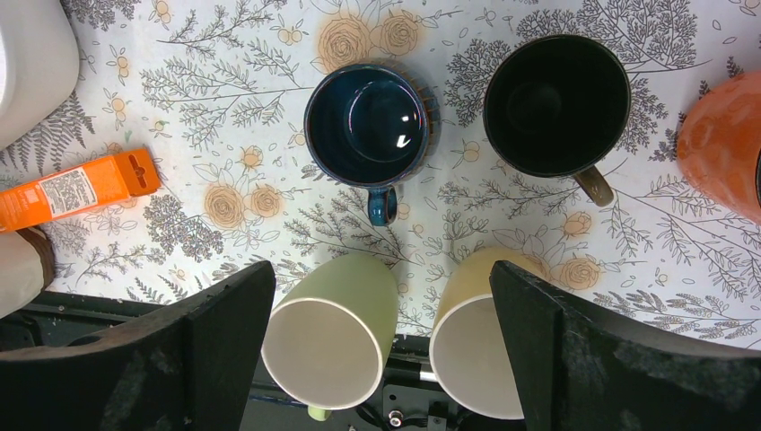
Is it wrong to say the orange packet at pixel (118, 177) isn't to the left of the orange mug at pixel (720, 135)?
Yes

Which way, rightward or leftward in the camera's view, must the orange mug at pixel (720, 135) be slid to knock into the pale green mug at pixel (331, 329)?
Leftward

If a vertical line swept across the image from right to left, which would it hit last: the orange packet at pixel (118, 177) or the black mug at pixel (558, 93)?
The orange packet

If a robot that mixes up left and right were told to grab the one on the left in this view, which of the black mug at pixel (558, 93) or the pale green mug at pixel (331, 329) would it grab?
The black mug

If your eyes travel down the frame, which of the orange mug at pixel (720, 135) or the pale green mug at pixel (331, 329) is the final one they meet?
The pale green mug

